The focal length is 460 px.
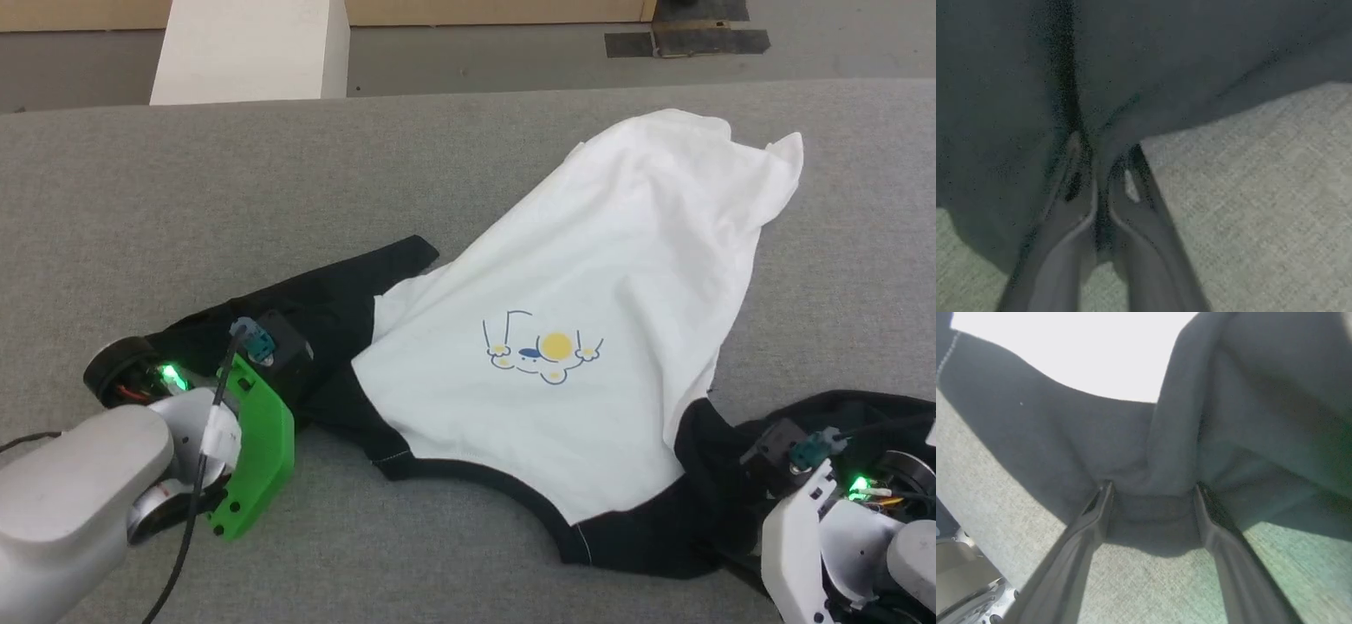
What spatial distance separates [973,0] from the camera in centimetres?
12.0

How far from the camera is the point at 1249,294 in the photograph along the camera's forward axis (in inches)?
5.63

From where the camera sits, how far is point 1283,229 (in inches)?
5.54

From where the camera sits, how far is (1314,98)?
0.14m

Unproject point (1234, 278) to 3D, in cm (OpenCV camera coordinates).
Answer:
(2.5, 3.5, 14.2)

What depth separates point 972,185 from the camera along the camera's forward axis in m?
0.13

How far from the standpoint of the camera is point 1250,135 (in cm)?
13.5

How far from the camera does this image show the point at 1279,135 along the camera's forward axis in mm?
136

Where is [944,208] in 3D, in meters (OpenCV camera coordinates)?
(-0.059, 0.015, 0.131)

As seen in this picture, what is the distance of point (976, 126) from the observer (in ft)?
0.41

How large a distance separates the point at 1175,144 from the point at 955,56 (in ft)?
0.22

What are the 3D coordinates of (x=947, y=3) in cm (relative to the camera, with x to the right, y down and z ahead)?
(-5.4, -4.2, 12.0)

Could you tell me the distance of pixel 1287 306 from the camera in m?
0.14
